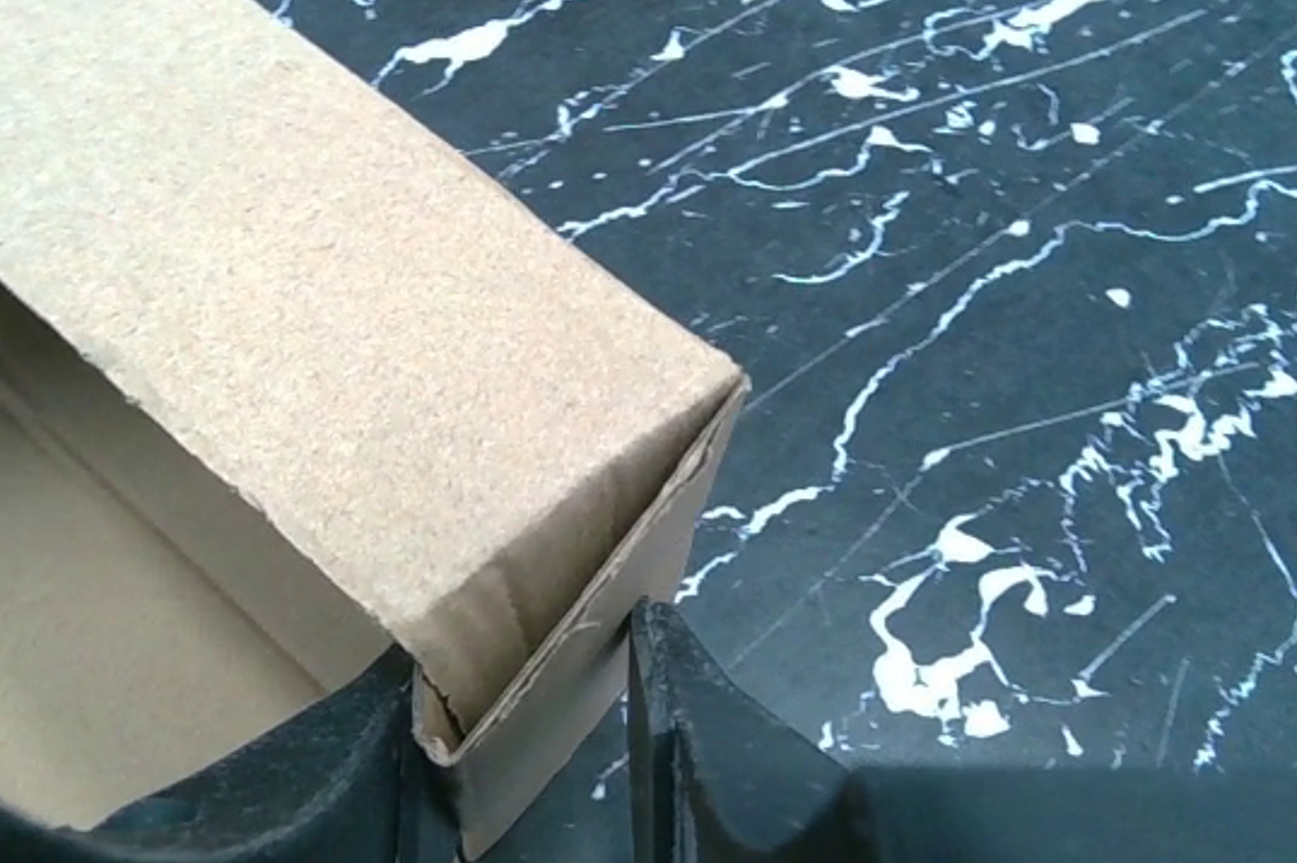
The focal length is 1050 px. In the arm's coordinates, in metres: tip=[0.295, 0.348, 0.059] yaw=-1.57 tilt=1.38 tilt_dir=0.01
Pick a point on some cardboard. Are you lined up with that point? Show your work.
Cardboard: at (452, 415)
Spot straight below the gripper: (544, 623)
Error right in the picture ≈ -0.007 m
Error up in the picture ≈ 0.007 m
Picture right, in the arm's axes = (cos(yaw), sin(yaw)) = (cos(-1.57), sin(-1.57)) = (0.001, -1.000)
Picture up, in the arm's axes = (-sin(yaw), cos(yaw)) = (1.000, 0.001)
Move = error right · picture right + error up · picture up = -0.007 · (0.001, -1.000) + 0.007 · (1.000, 0.001) = (0.007, 0.007) m
Goal = tip + move = (0.295, 0.348) + (0.007, 0.007) = (0.302, 0.355) m
Length of the move = √(0.007² + 0.007²) = 0.010 m
Lined up (within 0.02 m)? 0.010 < 0.02, so yes
